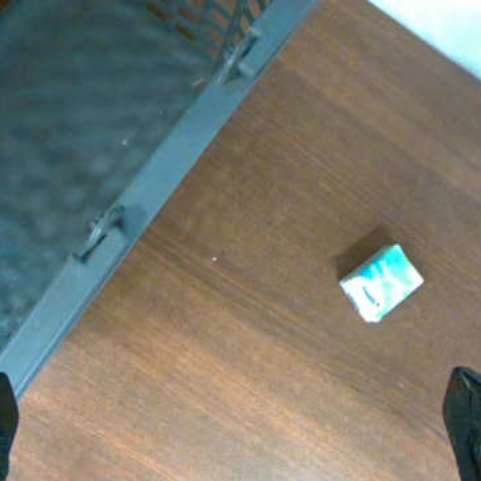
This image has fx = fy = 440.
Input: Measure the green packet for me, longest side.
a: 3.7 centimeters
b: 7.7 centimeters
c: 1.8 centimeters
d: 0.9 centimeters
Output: b
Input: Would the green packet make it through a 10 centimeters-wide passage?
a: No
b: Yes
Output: b
